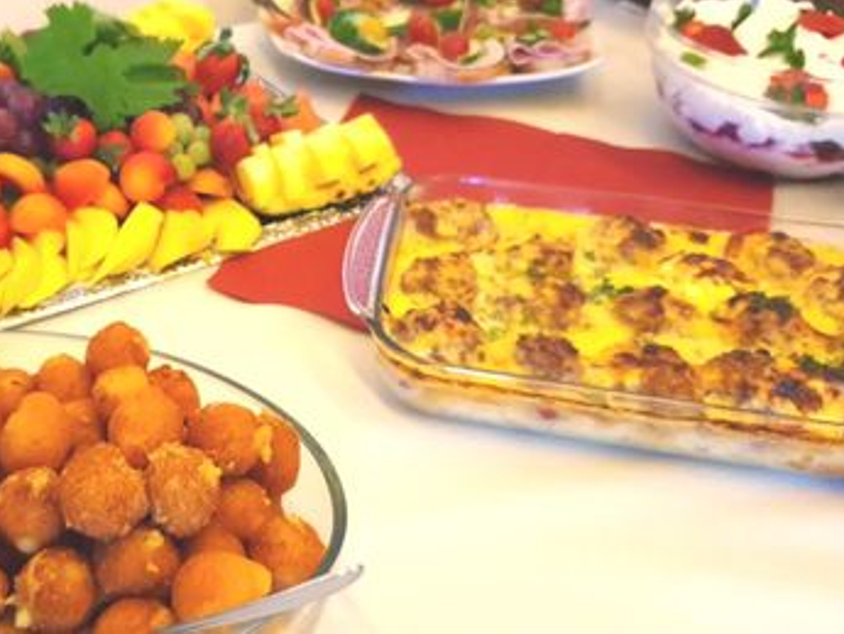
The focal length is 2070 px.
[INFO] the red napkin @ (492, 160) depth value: 134 centimeters.
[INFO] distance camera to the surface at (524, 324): 108 centimeters.
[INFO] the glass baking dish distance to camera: 101 centimeters.
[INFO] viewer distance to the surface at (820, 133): 128 centimeters.
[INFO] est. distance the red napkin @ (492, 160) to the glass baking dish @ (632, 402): 36 centimeters.
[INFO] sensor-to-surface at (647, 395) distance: 102 centimeters.
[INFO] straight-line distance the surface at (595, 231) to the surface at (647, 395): 15 centimeters.
